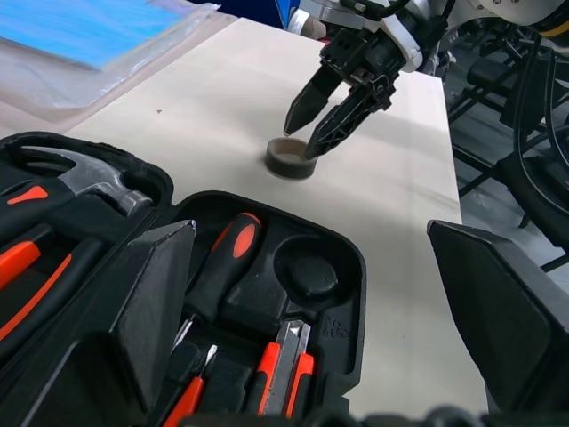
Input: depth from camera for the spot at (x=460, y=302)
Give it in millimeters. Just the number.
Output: 85
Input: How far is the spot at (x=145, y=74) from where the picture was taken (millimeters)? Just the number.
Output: 417
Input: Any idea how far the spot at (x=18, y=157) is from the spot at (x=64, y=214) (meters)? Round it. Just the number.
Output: 0.07
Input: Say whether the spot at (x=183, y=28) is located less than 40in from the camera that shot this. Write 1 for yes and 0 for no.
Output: 1
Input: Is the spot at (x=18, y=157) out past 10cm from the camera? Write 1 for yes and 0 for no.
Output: 1
